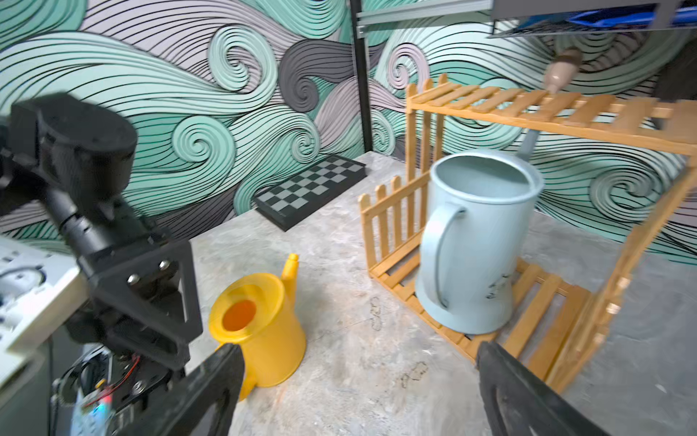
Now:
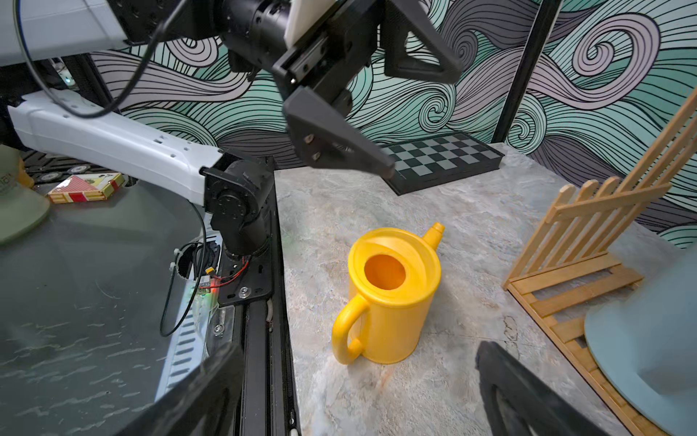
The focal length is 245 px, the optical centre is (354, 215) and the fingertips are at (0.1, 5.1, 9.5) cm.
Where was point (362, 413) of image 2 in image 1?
[262, 433]
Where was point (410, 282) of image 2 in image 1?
[260, 313]
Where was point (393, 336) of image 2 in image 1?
[272, 360]
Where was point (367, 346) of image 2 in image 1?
[258, 377]
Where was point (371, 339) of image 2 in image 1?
[258, 370]
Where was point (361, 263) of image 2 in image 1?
[218, 319]
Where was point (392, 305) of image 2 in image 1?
[246, 339]
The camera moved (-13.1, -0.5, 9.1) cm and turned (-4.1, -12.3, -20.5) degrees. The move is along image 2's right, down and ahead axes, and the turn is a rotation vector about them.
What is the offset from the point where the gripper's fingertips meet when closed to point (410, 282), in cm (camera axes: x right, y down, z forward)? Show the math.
Same point in image 1: (260, 313)
Lens distortion: small
Without the rotation = (260, 313) rotated by (4.1, 12.3, 20.5) degrees = (294, 261)
Parallax in x = 294 - 410 = -116 px
Pixels from centre = 294 - 354 = -60 px
Depth = (focal length * move right - pixels from centre * move ahead) / parallax = (245 * (-13.1) - (-60) * 9.1) / (-116) = (-3209.5 - (-546)) / (-116) = -2663.5 / (-116) = 23.0 cm
Right of the camera: about 5.2 cm
Down from the camera: about 5.9 cm
Offset = (right, down, depth) - fingertips = (5.2, 5.9, 23.0) - (0.1, 5.1, 9.5) = (5.1, 0.8, 13.5) cm
Between the fingers? no
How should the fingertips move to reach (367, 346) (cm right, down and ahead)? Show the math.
Same point in image 1: (258, 377)
Lens distortion: small
Without the rotation = (258, 377) rotated by (4.1, 12.3, 20.5) degrees = (275, 313)
Parallax in x = 275 - 367 = -92 px
Pixels from centre = 275 - 354 = -79 px
Depth = (focal length * move right - pixels from centre * move ahead) / parallax = (245 * (-13.1) - (-79) * 9.1) / (-92) = (-3209.5 - (-718.9)) / (-92) = -2490.6 / (-92) = 27.1 cm
Right of the camera: about 1.4 cm
Down from the camera: about 13.6 cm
Offset = (right, down, depth) - fingertips = (1.4, 13.6, 27.1) - (0.1, 5.1, 9.5) = (1.3, 8.5, 17.6) cm
Between the fingers? no
